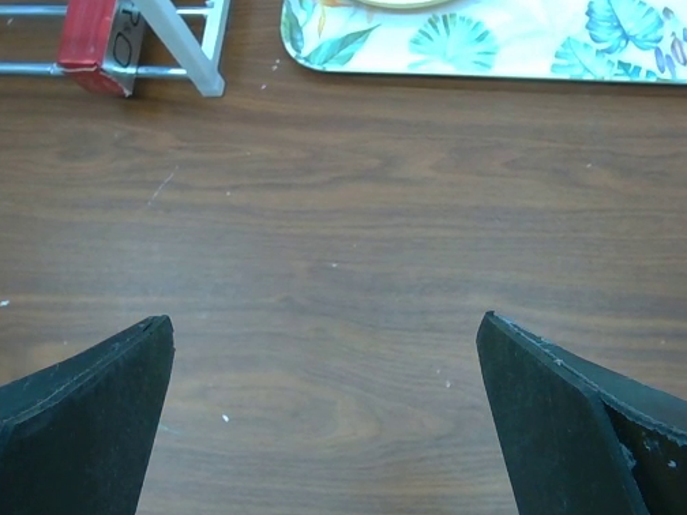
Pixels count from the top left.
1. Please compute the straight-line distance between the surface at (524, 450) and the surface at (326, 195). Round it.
Approx. 32 cm
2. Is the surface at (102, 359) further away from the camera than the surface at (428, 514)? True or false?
False
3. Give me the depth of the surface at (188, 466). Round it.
Approx. 39 cm
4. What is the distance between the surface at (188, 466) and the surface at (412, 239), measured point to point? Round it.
Approx. 24 cm
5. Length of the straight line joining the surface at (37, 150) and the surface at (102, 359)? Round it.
Approx. 43 cm
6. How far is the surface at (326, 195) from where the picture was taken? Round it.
Approx. 42 cm
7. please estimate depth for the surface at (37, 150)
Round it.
Approx. 46 cm
